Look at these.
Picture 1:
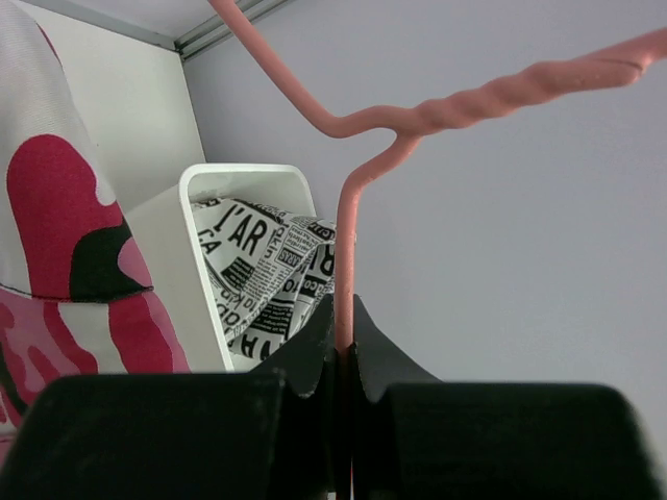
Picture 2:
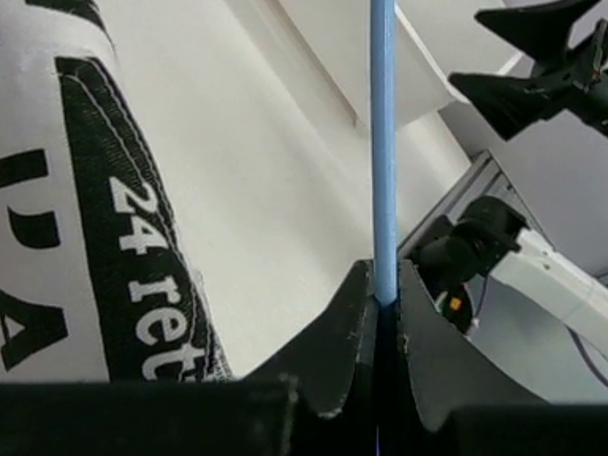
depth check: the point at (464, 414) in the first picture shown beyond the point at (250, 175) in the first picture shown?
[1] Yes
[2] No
2
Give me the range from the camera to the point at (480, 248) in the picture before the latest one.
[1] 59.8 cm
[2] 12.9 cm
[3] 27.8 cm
1
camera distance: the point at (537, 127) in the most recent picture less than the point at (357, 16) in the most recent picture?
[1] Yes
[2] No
2
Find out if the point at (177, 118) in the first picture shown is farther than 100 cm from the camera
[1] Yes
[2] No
2
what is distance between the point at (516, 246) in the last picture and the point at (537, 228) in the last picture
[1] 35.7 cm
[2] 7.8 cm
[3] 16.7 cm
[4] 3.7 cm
1
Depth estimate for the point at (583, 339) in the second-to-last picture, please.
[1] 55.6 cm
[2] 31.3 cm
1
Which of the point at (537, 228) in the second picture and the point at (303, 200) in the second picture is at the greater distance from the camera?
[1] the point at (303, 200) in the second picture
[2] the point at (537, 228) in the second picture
2
